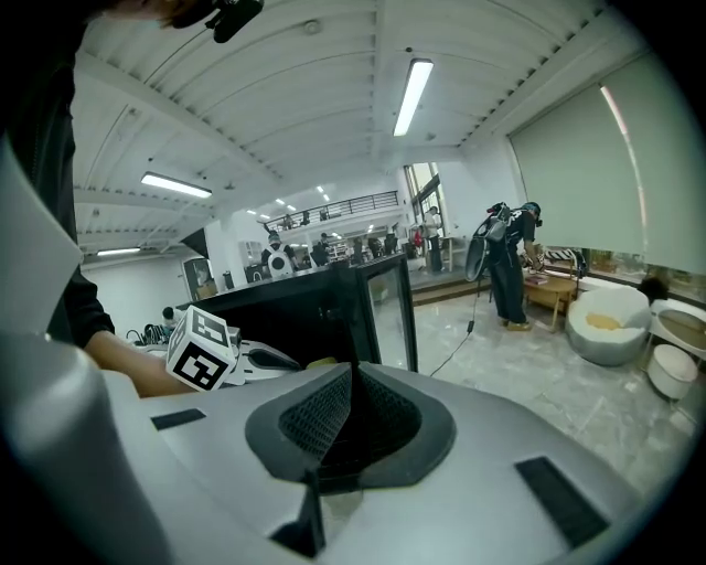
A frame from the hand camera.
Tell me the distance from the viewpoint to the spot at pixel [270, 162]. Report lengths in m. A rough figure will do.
It's roughly 2.29 m from the lens.

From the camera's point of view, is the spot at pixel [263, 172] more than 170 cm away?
yes

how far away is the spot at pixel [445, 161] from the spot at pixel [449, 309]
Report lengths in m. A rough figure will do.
Around 2.96 m.

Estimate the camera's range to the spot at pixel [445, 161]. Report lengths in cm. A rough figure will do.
277 cm or so.

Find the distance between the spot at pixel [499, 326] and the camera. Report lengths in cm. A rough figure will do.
That's 153 cm.

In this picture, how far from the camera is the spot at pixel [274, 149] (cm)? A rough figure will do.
It's 201 cm away.

